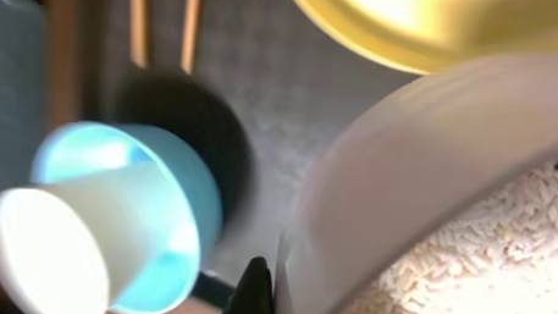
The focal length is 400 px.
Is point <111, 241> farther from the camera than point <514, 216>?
Yes.
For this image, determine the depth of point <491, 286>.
~4.5 in.
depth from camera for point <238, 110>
~8.9 in.
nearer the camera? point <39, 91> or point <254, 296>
Point <254, 296>.
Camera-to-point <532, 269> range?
~4.4 in.
